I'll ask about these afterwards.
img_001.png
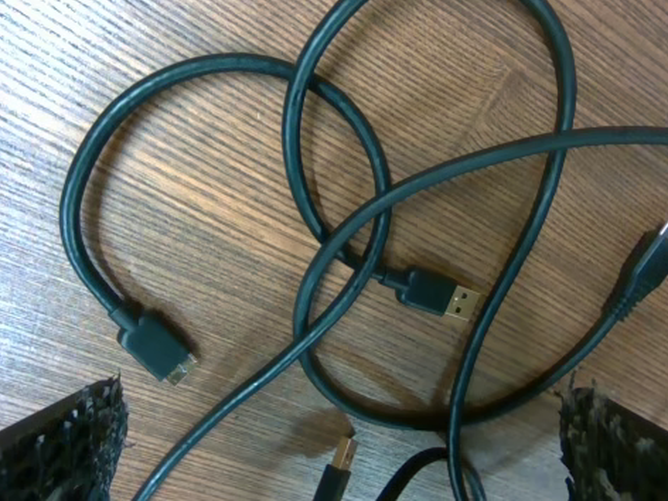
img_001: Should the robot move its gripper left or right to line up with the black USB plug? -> left
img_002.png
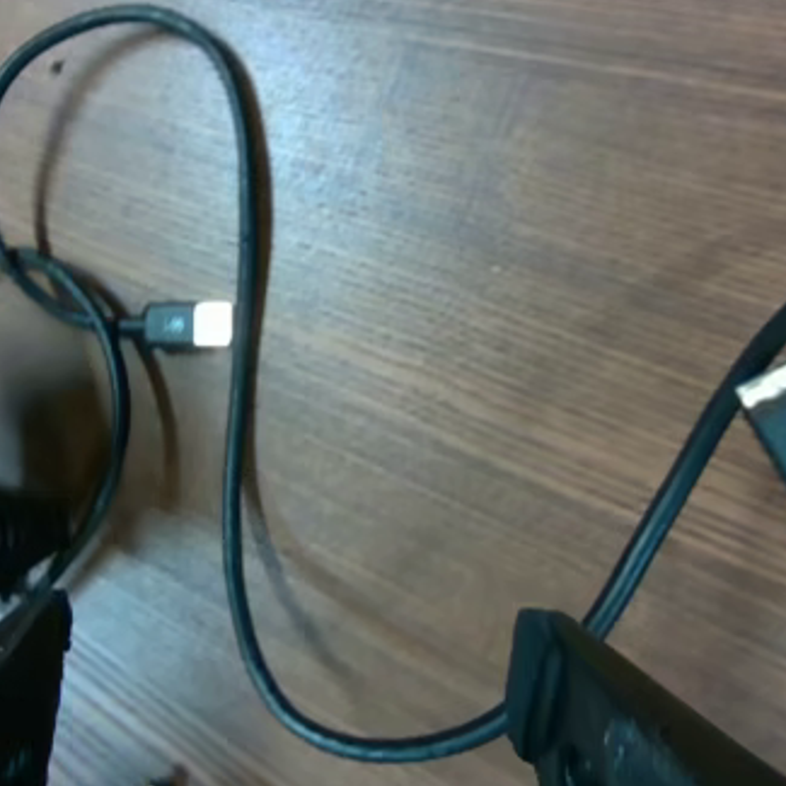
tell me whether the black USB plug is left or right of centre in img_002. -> right
